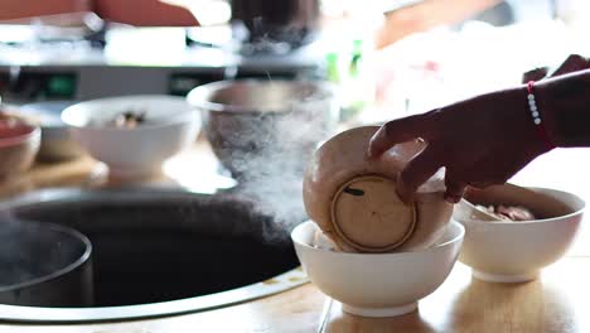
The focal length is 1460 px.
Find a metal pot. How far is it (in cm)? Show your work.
Location: (266, 122)
Endpoints: (204, 121), (334, 124)
Size in the image = sqrt((334 - 204)^2 + (124 - 121)^2) = 130 px
True size: about 19.0 cm
Depth = focal length * true size / size in the image = 1460 * 19.0 / 130 = 213.4 cm
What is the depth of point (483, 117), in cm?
151.5
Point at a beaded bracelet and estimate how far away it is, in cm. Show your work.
Location: (537, 116)
Endpoints: (527, 83), (549, 149)
Size in the image = sqrt((549 - 527)^2 + (149 - 83)^2) = 70 px
True size: about 7.1 cm
Depth = focal length * true size / size in the image = 1460 * 7.1 / 70 = 148.1 cm
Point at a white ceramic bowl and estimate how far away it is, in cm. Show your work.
Location: (378, 273)
Endpoints: (306, 273), (449, 271)
Size in the image = sqrt((449 - 306)^2 + (273 - 271)^2) = 143 px
True size: about 15.8 cm
Depth = focal length * true size / size in the image = 1460 * 15.8 / 143 = 161.3 cm
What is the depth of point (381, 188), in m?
1.605
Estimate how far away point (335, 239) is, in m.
1.639
